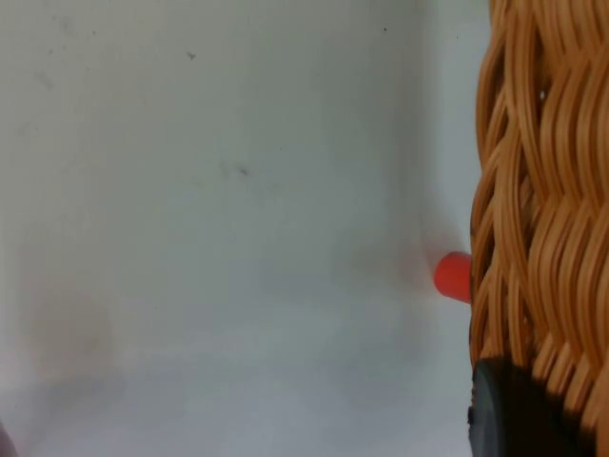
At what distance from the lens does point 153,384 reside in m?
0.29

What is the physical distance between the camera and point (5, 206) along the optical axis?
254 millimetres

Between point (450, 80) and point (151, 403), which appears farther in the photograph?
point (450, 80)

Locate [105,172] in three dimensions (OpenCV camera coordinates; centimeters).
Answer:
(-9.3, -3.0, 26.9)

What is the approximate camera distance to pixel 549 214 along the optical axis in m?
0.08

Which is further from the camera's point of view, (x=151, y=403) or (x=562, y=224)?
(x=151, y=403)

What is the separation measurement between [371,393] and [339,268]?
0.08 meters

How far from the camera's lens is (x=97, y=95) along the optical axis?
0.26 meters

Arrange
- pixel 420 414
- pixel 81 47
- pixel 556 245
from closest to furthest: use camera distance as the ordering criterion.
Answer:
pixel 556 245, pixel 81 47, pixel 420 414

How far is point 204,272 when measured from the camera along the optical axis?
0.967 ft

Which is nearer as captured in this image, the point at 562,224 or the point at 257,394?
the point at 562,224

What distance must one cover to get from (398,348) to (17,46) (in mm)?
253

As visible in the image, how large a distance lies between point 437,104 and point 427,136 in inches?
0.78

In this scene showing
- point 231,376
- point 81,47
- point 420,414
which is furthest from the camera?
point 420,414

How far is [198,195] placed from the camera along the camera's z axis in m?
0.29

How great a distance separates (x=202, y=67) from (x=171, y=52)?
0.050 ft

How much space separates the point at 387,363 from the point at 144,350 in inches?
5.68

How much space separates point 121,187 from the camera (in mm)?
273

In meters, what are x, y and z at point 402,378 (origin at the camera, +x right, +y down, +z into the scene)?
(0.058, 0.085, 0.357)

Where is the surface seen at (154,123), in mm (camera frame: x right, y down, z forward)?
(-72, -55, 276)

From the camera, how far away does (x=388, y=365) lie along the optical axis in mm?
351

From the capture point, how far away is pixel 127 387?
28.5cm

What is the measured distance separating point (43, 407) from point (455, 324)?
23.8cm
